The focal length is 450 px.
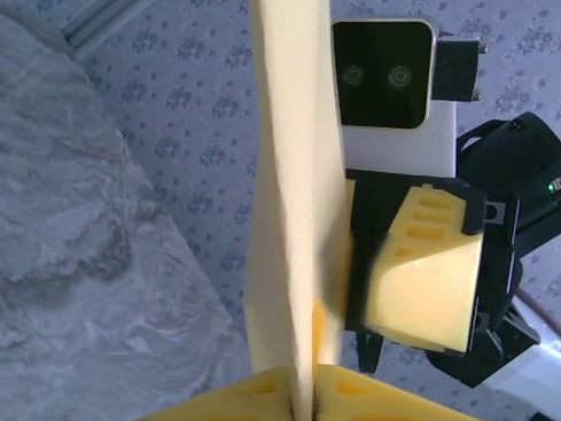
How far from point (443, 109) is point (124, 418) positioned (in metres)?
0.45

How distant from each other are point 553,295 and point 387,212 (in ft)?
1.53

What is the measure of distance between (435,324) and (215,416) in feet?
0.24

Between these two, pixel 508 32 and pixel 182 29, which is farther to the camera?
pixel 182 29

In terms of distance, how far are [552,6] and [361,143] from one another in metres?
0.47

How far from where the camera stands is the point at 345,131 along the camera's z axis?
193 millimetres

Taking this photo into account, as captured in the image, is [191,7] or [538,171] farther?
[191,7]

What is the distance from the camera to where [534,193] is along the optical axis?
9.11 inches

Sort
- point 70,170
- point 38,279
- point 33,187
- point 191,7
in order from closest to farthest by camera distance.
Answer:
1. point 38,279
2. point 33,187
3. point 70,170
4. point 191,7

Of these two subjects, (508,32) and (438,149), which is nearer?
(438,149)

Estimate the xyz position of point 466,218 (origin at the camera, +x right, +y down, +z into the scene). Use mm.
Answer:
(56, 2, 134)

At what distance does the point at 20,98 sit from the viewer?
58.5cm

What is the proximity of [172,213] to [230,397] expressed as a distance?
0.77 meters

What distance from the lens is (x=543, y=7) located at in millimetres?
519

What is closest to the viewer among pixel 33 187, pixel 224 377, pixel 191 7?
pixel 33 187

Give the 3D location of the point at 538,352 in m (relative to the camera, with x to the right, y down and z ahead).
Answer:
(0.178, 0.098, 0.300)

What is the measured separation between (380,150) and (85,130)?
59.4cm

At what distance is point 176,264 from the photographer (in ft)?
2.29

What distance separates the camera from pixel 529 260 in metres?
0.54

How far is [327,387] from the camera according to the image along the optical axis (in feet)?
0.25

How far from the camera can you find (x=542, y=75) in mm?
521

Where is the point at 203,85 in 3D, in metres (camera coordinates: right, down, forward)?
(-0.130, -0.212, 0.775)

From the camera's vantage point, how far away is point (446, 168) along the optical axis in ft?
0.60
